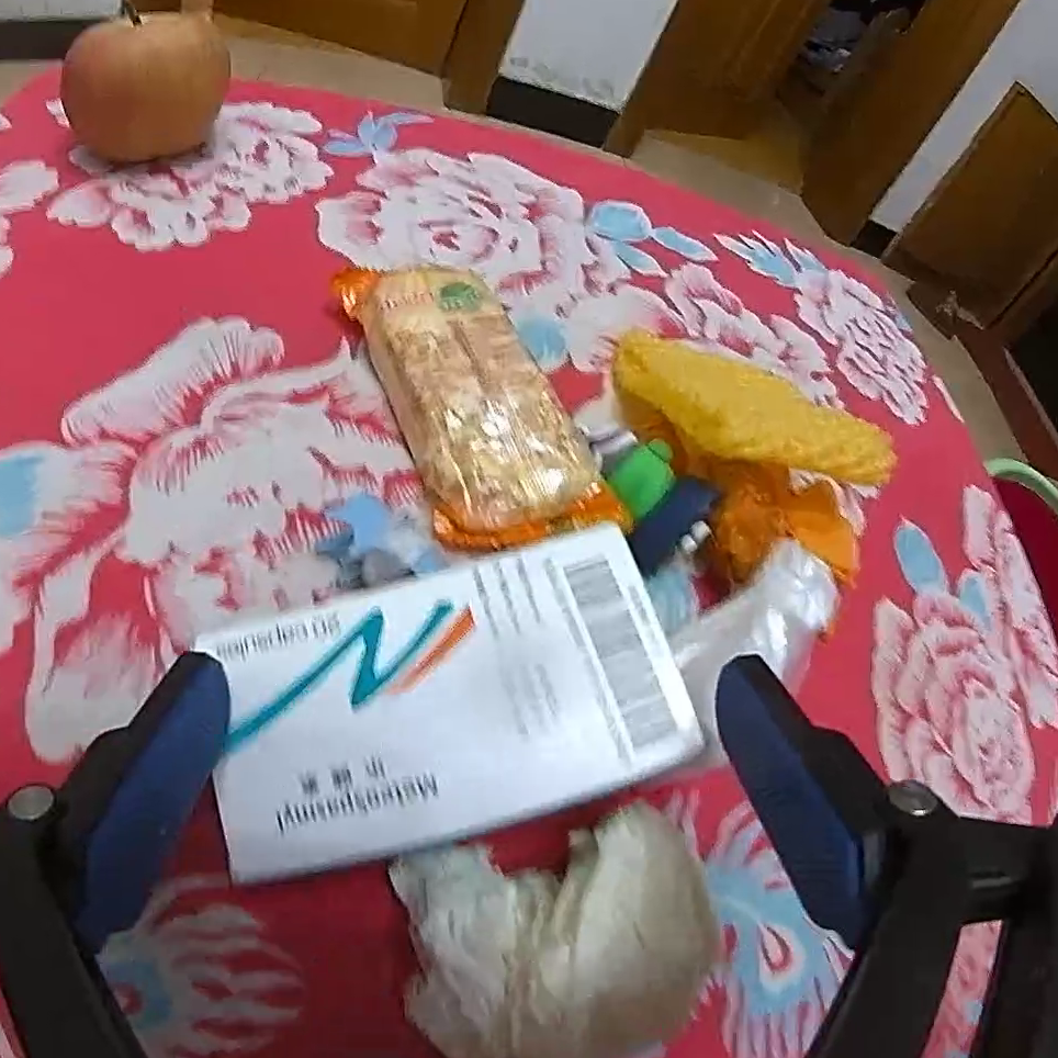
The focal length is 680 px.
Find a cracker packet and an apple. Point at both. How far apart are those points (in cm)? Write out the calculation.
Cracker packet: at (476, 400), depth ≈ 17.8 cm
Apple: at (147, 81), depth ≈ 19.5 cm
Gap across the image ≈ 17.4 cm
Depth gap = 19.5 - 17.8 = 1.7 cm
Distance = √(gap across the image² + depth gap²) = √(17.4² + 1.7²) = 17.5 cm
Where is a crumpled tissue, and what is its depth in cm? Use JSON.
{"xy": [575, 948], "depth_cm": 8.4}
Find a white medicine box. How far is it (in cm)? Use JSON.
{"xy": [454, 718], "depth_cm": 11.1}
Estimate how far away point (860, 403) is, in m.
0.292
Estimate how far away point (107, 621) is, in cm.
13.3
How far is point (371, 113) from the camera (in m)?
0.305
